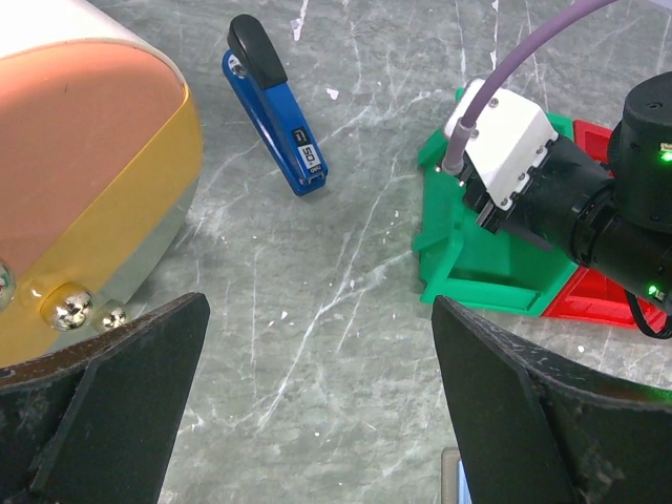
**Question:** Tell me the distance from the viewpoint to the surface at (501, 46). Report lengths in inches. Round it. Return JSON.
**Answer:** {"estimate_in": 19}

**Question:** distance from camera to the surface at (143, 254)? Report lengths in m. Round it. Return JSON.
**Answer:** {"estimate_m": 0.26}

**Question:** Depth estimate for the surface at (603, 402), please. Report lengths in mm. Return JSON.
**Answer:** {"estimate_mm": 62}

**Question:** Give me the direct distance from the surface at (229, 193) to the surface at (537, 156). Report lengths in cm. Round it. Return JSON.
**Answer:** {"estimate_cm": 24}

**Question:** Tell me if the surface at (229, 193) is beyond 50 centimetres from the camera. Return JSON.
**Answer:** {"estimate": false}

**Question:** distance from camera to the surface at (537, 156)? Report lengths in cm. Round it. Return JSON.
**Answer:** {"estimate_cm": 27}

